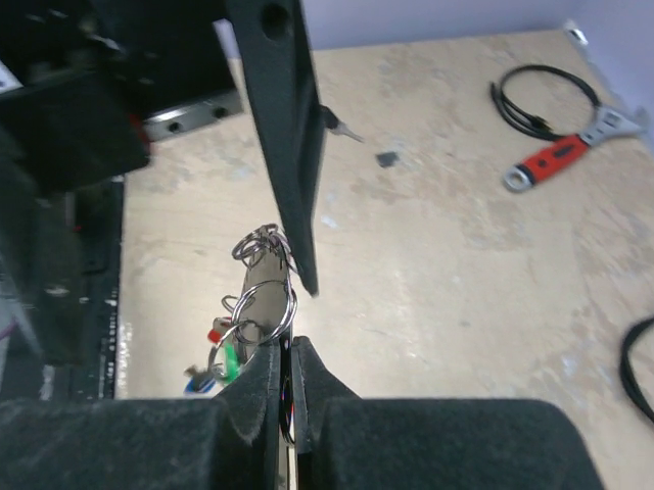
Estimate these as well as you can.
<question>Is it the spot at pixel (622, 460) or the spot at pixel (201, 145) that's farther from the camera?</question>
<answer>spot at pixel (201, 145)</answer>
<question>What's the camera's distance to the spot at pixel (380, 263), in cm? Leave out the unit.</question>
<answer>51.8</answer>
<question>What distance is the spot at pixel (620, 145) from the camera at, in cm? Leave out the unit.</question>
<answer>63.9</answer>
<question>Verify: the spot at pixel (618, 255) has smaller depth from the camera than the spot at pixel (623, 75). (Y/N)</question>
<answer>Y</answer>
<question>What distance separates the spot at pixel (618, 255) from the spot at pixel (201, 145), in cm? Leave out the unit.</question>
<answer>53.8</answer>
